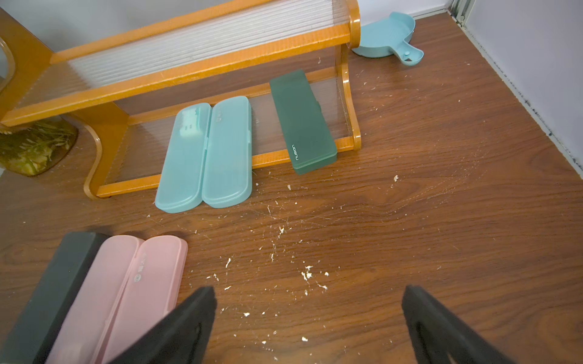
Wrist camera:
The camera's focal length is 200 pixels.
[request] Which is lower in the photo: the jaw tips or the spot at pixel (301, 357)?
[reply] the spot at pixel (301, 357)
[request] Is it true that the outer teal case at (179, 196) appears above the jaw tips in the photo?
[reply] yes
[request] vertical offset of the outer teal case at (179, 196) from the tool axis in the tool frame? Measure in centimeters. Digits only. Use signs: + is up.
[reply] -7.6
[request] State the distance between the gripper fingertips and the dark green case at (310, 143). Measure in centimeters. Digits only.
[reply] 24.7
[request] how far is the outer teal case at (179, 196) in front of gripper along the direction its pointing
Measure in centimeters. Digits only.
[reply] 21.9
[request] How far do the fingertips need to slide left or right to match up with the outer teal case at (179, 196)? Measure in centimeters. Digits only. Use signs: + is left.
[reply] 19.6
